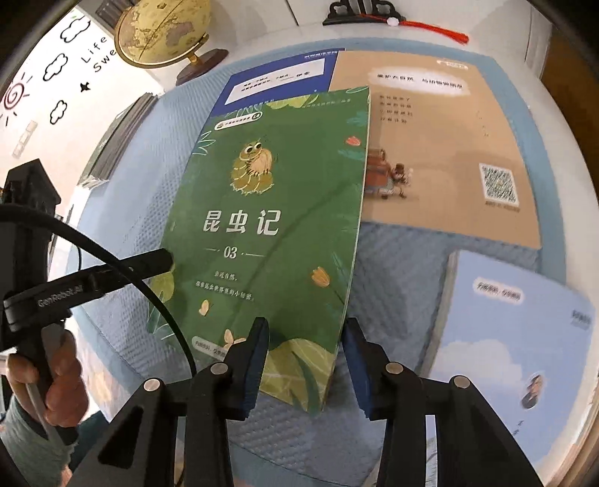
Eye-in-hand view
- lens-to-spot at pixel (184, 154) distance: 20.9 centimeters
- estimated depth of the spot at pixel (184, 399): 6.2 centimeters
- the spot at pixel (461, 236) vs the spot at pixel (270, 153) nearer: the spot at pixel (461, 236)
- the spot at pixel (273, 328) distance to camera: 12.2 centimeters
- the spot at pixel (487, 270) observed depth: 8.8 centimeters
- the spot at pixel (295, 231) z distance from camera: 12.8 centimeters
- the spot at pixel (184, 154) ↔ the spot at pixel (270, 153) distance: 12.7 centimeters
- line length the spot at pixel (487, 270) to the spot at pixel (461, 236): 3.1 centimeters
